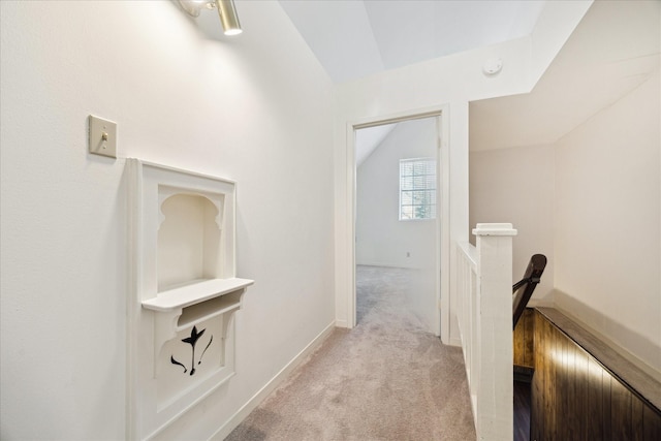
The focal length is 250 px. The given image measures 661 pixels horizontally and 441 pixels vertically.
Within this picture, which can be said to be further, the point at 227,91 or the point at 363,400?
the point at 363,400

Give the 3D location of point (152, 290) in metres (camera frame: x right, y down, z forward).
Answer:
(-0.61, 0.24, 0.86)

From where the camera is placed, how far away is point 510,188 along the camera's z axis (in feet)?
10.7

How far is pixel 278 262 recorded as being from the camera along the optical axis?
5.32 feet

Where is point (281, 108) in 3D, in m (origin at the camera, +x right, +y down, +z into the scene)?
(-0.33, -0.74, 1.66)

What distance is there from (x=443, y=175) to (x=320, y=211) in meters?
1.11

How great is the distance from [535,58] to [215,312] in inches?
103

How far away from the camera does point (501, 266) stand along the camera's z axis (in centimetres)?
93

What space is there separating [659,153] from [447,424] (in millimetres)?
2156

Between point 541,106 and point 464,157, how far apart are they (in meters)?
0.82

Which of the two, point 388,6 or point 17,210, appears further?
point 388,6

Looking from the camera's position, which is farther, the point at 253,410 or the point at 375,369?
the point at 375,369

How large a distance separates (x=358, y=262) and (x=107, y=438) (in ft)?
19.0

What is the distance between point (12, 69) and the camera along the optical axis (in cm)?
60

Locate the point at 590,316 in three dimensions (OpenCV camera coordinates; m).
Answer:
(2.39, 0.88, 2.30)

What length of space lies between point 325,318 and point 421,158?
466 cm

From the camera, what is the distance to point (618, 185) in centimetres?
199

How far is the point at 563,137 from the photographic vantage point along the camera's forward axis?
113 inches

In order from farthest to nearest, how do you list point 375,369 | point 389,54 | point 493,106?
point 389,54 → point 493,106 → point 375,369

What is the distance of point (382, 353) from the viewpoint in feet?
6.57

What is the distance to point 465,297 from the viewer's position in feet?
5.14

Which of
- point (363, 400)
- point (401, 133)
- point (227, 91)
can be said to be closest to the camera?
point (227, 91)

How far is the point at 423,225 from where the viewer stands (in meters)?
5.79
